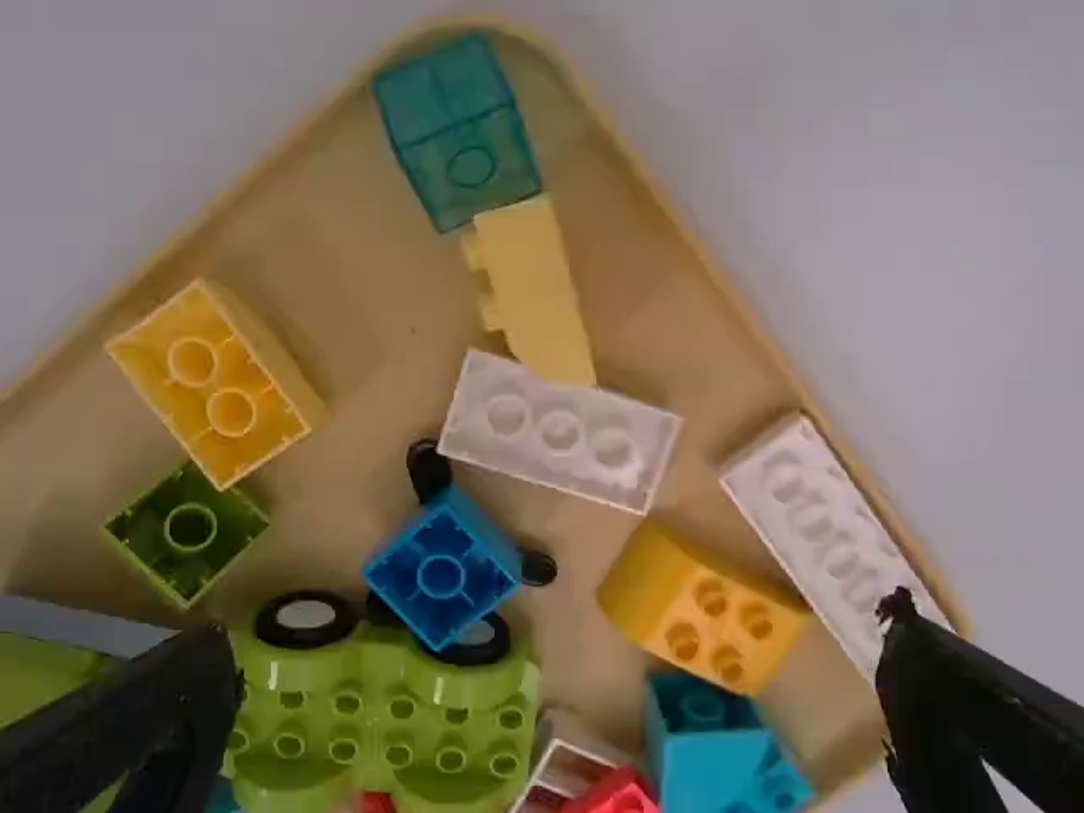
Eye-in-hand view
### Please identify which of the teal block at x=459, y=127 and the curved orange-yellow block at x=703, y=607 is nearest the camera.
teal block

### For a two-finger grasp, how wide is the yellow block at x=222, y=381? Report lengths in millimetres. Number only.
49

